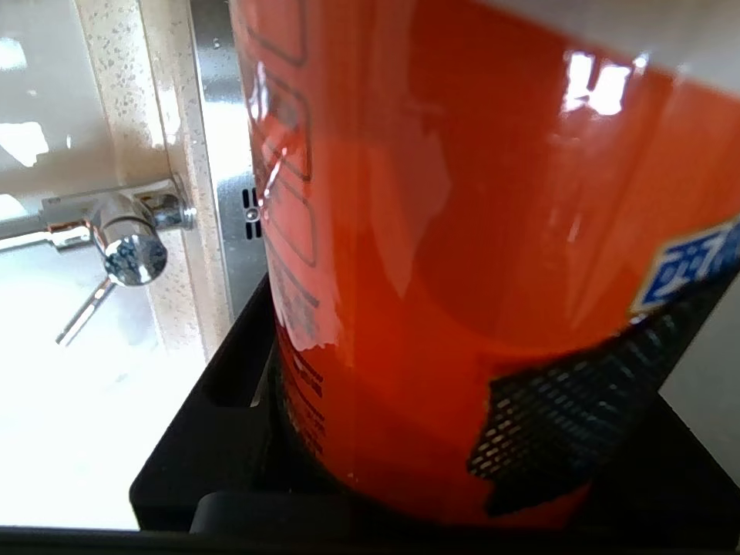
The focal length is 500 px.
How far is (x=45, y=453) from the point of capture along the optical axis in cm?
54.0

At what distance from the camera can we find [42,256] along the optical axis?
44.2 centimetres

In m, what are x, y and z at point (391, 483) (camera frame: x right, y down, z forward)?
(0.003, 0.028, 0.068)

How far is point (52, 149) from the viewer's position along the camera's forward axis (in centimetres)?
41.0

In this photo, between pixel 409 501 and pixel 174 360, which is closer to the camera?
pixel 409 501

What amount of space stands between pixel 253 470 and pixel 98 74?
42.7 cm

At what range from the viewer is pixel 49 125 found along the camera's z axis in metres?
0.40

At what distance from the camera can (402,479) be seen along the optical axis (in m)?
0.07

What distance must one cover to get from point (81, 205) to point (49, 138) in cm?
5.8

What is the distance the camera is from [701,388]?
0.30 m

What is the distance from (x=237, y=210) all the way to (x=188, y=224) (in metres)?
0.05

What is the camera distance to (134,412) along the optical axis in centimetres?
57.9

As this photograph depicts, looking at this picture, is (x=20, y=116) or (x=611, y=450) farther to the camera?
(x=20, y=116)

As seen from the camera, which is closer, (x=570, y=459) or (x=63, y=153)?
(x=570, y=459)

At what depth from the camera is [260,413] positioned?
3.14 inches

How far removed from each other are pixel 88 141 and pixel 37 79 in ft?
0.19

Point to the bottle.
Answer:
(487, 231)

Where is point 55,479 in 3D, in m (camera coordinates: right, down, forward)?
(-0.359, 0.231, 0.563)
